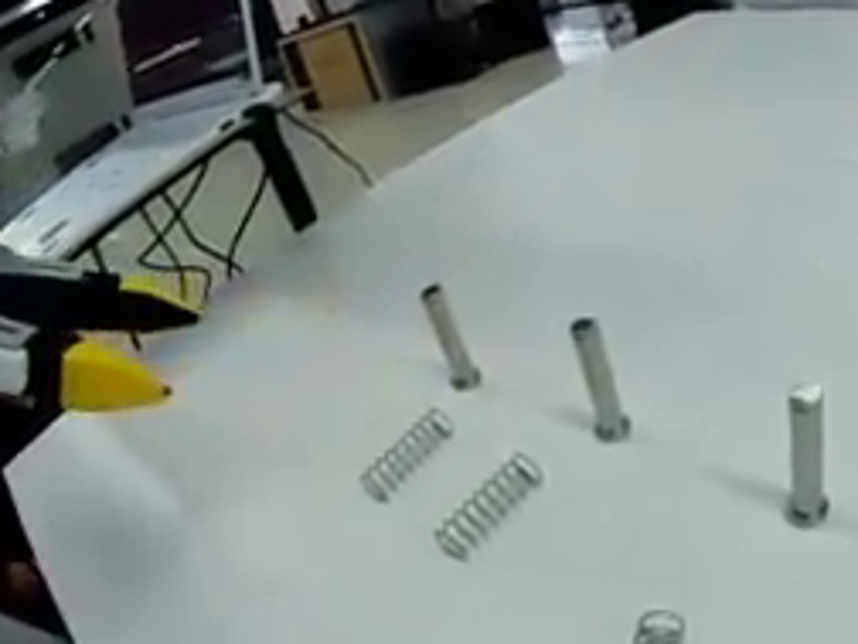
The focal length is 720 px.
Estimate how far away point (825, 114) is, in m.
0.577
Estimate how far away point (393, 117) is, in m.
4.305
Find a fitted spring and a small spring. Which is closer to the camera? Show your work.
Fitted spring: pixel (512, 485), depth ≈ 31.8 cm
Small spring: pixel (420, 441), depth ≈ 36.2 cm
Depths: 31.8 < 36.2
Answer: fitted spring
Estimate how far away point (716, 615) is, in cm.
23.9
